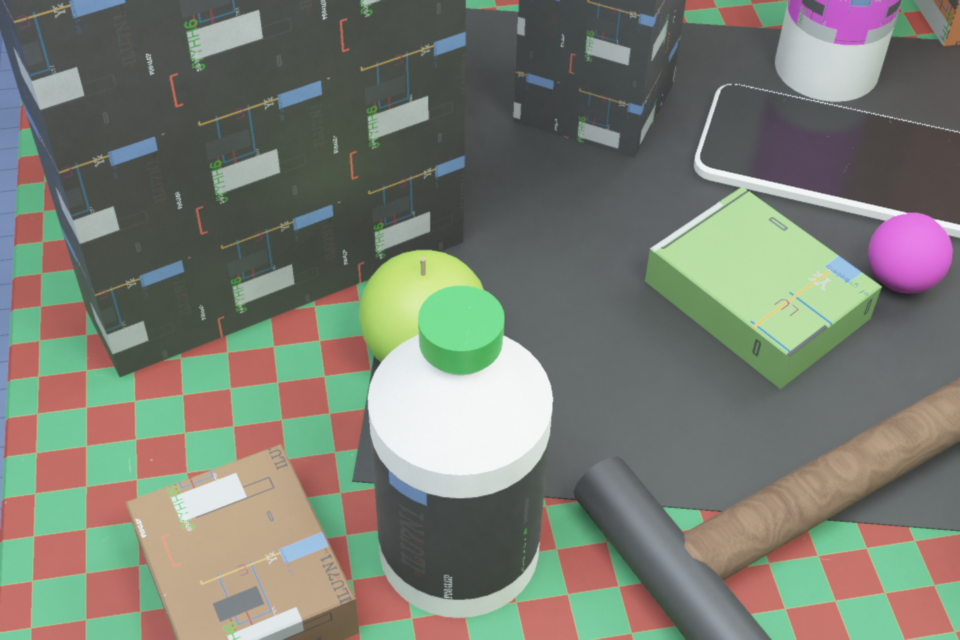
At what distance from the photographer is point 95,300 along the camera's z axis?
2.029 ft

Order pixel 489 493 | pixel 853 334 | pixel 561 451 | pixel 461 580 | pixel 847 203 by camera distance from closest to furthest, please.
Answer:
pixel 489 493 < pixel 461 580 < pixel 561 451 < pixel 853 334 < pixel 847 203

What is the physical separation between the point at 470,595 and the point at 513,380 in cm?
11.2

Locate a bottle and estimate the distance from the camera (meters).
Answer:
(459,457), 0.496 meters

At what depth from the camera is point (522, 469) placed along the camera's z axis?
1.675ft

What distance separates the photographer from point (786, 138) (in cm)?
75.9

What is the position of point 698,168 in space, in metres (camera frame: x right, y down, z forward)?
(0.117, -0.081, 0.747)

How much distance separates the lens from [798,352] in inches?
25.32

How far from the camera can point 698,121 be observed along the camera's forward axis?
77.9 cm

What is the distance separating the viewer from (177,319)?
648 mm

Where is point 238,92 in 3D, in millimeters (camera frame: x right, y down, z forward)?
(-99, -93, 572)

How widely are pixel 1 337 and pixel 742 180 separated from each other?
959mm

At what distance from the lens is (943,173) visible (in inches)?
29.27

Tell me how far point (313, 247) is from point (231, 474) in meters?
0.13

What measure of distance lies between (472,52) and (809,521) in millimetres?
360

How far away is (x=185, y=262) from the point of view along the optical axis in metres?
0.62

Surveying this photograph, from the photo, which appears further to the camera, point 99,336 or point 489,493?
point 99,336

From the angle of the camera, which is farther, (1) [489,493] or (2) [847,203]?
(2) [847,203]
